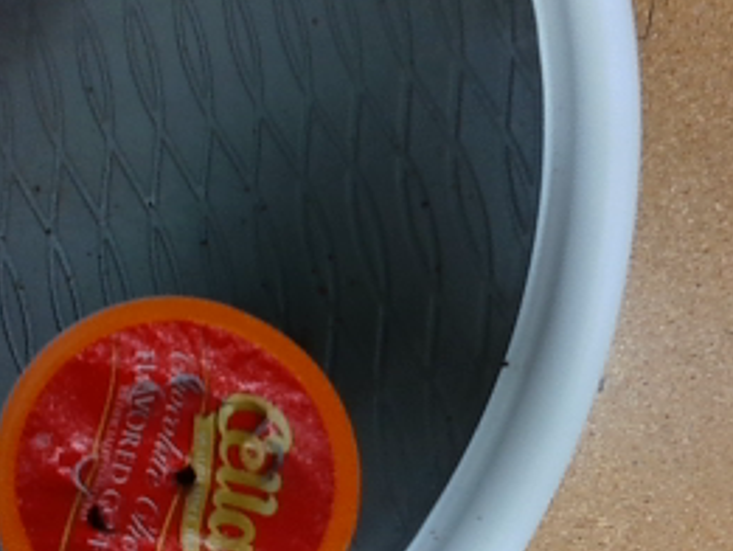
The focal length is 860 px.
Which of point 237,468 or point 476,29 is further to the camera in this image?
point 476,29

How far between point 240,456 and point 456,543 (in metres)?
0.052

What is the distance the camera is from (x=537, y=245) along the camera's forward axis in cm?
16.4

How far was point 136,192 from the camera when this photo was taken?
16.7cm

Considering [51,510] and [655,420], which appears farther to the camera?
[655,420]

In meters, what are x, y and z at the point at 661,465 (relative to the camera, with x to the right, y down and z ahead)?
(0.115, 0.074, 0.340)

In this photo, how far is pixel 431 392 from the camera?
163 millimetres

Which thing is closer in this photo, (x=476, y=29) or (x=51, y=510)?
(x=51, y=510)

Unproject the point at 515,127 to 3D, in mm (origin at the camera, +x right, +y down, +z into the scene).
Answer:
(29, -28, 167)

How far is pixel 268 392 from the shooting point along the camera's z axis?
0.122 meters

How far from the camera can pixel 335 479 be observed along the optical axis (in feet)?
0.393

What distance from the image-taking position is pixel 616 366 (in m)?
0.342

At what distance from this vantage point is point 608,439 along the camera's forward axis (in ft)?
1.116

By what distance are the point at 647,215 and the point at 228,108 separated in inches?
8.83

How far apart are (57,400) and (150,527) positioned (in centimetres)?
2.2

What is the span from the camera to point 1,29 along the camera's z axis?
0.552 feet

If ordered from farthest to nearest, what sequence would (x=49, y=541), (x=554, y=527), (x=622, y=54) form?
(x=554, y=527) → (x=622, y=54) → (x=49, y=541)

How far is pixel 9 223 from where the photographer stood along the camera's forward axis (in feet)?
0.546

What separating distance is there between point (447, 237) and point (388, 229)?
0.011m

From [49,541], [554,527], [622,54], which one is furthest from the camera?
[554,527]

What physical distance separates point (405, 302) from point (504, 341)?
0.020m

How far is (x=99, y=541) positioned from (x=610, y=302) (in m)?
0.093

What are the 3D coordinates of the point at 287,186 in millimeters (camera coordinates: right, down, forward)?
(-15, -17, 167)
